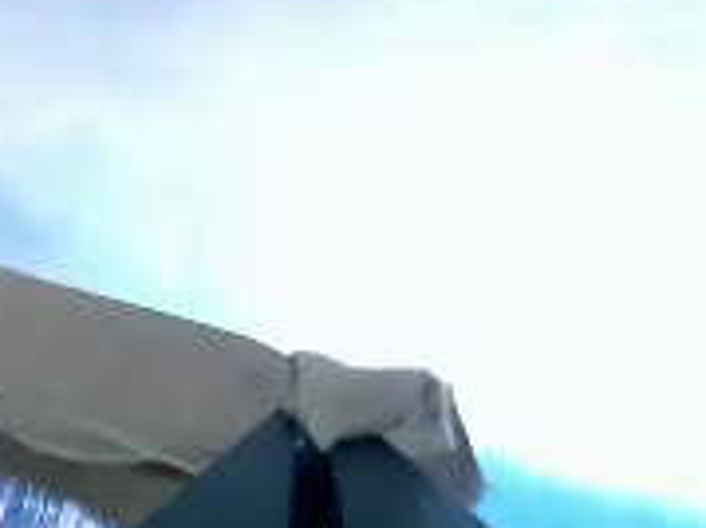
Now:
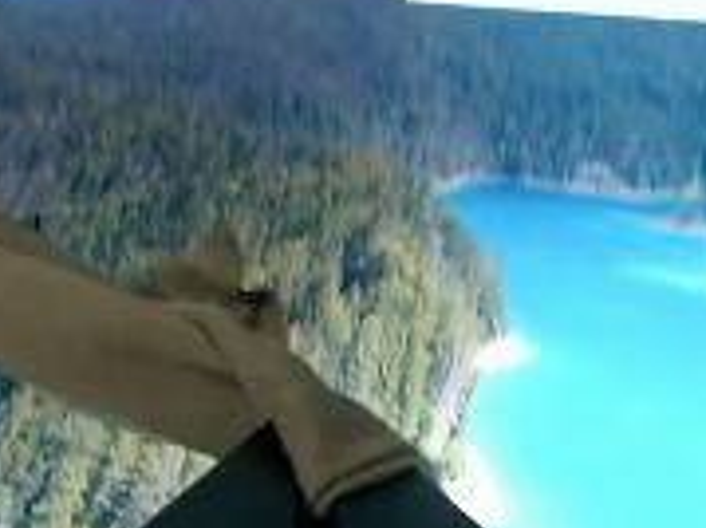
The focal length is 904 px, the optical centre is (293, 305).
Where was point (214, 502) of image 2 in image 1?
on the gripper
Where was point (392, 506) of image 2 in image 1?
on the gripper
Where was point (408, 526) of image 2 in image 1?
on the gripper
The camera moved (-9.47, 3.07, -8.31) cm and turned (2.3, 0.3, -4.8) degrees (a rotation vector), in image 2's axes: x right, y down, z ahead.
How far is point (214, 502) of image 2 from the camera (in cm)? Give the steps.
Match in image 1: it moves with the camera, so can't triangulate
Estimated depth ~ 11.8 cm
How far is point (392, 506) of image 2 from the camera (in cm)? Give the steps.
Match in image 1: it moves with the camera, so can't triangulate
Estimated depth ~ 11.8 cm
